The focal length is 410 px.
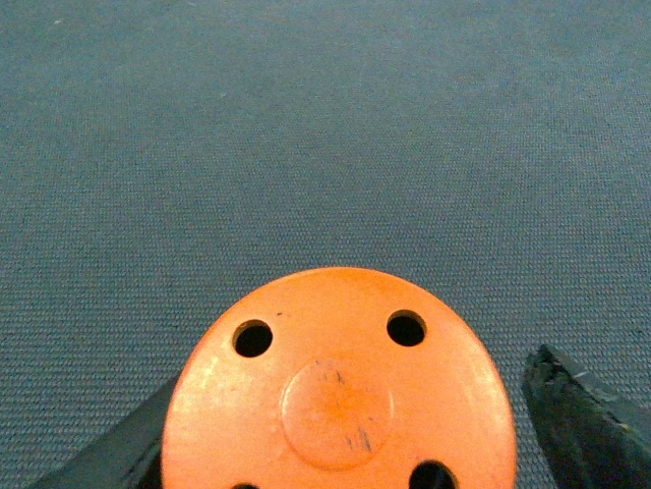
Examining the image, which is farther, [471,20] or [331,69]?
[471,20]

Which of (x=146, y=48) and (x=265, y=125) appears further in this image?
(x=146, y=48)

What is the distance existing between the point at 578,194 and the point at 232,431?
0.195 m

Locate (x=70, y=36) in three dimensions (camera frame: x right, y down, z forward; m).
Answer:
(-0.201, -0.168, 0.313)

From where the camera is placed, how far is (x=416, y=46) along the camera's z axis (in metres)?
0.298

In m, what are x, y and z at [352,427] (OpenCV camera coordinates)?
(0.003, 0.027, 0.063)

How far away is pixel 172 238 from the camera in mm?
177

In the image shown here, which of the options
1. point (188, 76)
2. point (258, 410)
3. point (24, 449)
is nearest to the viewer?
point (258, 410)

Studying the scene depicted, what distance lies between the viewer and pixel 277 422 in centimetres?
6.4

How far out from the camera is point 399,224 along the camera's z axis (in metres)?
0.181

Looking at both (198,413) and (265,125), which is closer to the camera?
(198,413)

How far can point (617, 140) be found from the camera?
0.730ft

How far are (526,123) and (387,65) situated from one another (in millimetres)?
102

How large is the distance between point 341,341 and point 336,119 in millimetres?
191

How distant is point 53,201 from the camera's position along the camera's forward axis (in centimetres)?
19.4

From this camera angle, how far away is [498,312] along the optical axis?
153 millimetres

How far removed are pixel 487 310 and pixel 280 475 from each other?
11.5cm

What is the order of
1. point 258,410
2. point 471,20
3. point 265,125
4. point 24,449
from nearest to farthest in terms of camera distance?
point 258,410 → point 24,449 → point 265,125 → point 471,20

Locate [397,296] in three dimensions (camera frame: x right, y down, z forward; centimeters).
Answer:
(1.1, 0.8, 7.2)

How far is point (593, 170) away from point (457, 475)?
0.198 metres

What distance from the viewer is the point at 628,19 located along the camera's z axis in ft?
1.075

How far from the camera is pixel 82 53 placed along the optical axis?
29.5cm

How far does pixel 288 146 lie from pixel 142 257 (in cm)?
9.4
